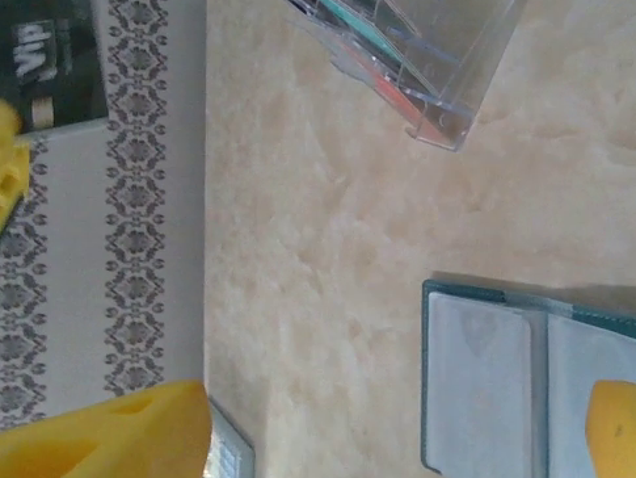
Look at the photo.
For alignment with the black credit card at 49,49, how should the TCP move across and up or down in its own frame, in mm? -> You'd move 151 mm to the left and 40 mm up.
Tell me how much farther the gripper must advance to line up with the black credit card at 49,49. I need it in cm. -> About 16.2 cm along the axis.
